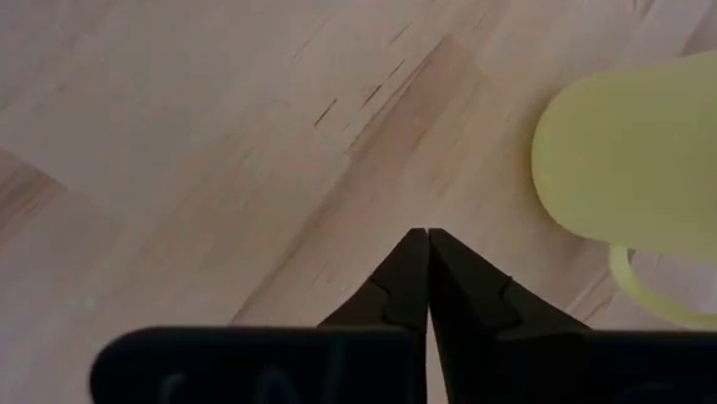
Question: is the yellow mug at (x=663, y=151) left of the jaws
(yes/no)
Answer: No

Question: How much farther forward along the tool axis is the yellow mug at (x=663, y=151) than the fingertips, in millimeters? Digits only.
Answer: 43

